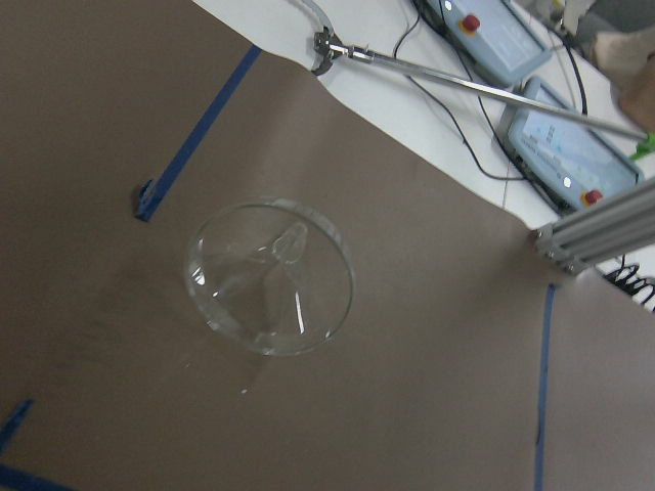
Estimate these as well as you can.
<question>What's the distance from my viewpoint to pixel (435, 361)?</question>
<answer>41.0 centimeters.</answer>
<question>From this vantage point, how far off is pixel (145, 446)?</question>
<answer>28.5 centimeters.</answer>
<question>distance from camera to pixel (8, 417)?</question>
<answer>25.9 centimeters.</answer>
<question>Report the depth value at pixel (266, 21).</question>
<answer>62.5 centimeters.</answer>
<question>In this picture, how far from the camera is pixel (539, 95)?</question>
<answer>82.6 centimeters.</answer>
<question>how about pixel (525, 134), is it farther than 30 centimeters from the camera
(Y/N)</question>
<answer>Y.</answer>
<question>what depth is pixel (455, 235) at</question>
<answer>48.1 centimeters.</answer>
